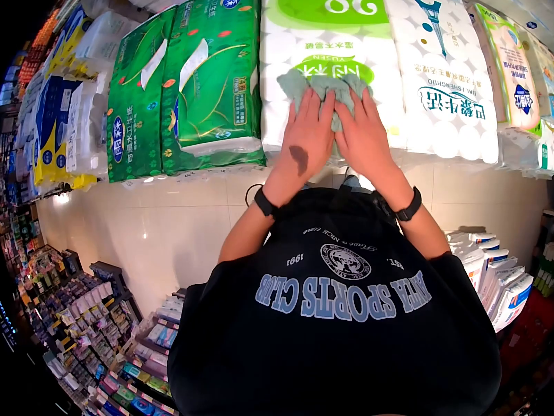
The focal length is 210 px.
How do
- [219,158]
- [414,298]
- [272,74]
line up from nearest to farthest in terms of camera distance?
[414,298] < [272,74] < [219,158]

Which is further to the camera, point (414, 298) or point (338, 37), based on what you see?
point (338, 37)

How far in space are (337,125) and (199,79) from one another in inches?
11.10

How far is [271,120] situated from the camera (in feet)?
1.24

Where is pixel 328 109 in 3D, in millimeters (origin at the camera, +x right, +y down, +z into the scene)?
(82, -166, 322)

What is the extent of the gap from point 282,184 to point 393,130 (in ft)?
0.76

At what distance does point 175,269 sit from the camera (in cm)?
221.3

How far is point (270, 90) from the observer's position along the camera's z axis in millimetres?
368

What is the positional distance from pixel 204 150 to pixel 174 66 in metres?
0.32

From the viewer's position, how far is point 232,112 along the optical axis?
34.8 centimetres

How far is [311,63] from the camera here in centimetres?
33.8

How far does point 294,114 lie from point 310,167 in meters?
0.10

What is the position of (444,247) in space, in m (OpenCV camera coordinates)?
(0.322, 0.078, 0.313)

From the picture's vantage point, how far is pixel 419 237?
0.32 metres

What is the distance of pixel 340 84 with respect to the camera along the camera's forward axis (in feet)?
1.00

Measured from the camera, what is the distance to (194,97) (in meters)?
0.35

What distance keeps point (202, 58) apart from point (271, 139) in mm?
231

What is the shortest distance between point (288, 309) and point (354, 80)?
1.193ft

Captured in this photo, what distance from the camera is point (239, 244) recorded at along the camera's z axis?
1.258 ft

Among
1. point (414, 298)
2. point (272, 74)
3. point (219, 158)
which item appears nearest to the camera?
point (414, 298)

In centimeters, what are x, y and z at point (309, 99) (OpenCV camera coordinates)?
(5.1, -19.1, 33.5)

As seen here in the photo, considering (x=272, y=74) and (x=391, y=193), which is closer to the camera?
(x=391, y=193)

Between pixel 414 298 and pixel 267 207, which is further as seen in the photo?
pixel 267 207
